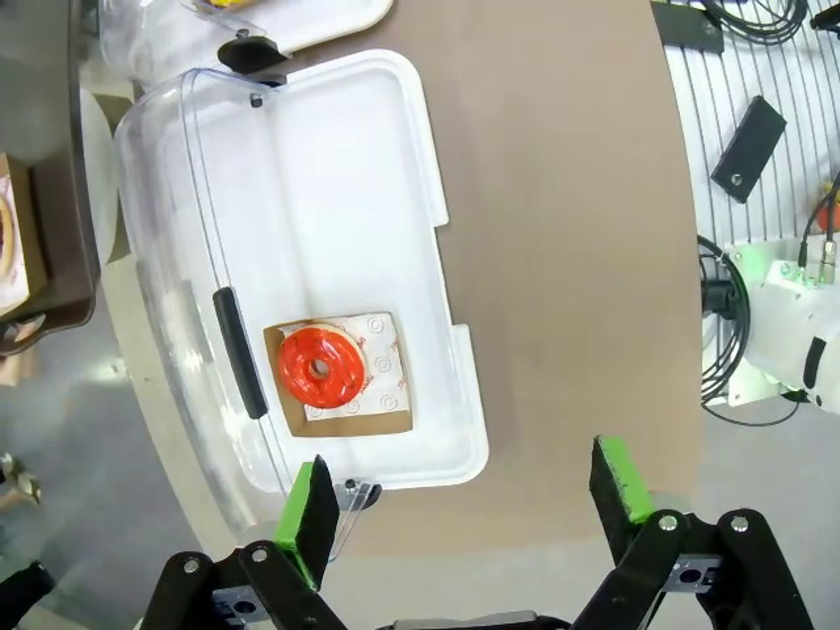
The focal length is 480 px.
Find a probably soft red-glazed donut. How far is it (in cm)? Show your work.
Pixel: (319, 357)
Endpoints: (315, 326), (328, 409)
Size in the image = √((328 - 315)² + (409 - 326)²) = 84 px
Real size ≈ 8.9 cm
Distance = focal length · real size / size in the image = 480 · 8.9 / 84 = 50.9 cm
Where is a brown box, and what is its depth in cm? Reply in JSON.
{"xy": [398, 420], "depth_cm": 50.9}
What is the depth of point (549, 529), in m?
0.546
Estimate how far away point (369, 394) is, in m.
0.516
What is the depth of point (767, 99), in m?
0.484
